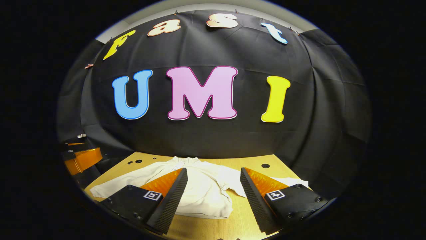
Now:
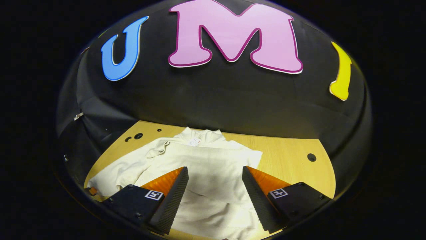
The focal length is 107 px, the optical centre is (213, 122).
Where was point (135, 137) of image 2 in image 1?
[136, 162]
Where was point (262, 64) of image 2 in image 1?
[213, 117]
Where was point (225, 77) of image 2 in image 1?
[197, 124]
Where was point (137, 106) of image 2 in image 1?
[138, 140]
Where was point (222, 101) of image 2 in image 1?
[196, 137]
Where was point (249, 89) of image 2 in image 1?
[210, 130]
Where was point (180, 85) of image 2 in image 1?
[172, 128]
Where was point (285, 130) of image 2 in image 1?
[241, 151]
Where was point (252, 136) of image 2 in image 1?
[219, 159]
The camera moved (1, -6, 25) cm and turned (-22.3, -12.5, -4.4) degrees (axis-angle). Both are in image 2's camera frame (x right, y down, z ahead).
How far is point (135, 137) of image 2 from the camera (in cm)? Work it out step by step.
Match in image 1: (136, 162)
Lens distortion: too large to triangulate
Estimated depth ~ 46.5 cm
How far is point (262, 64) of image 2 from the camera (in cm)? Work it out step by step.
Match in image 1: (213, 117)
Lens distortion: too large to triangulate
Estimated depth ~ 21.0 cm
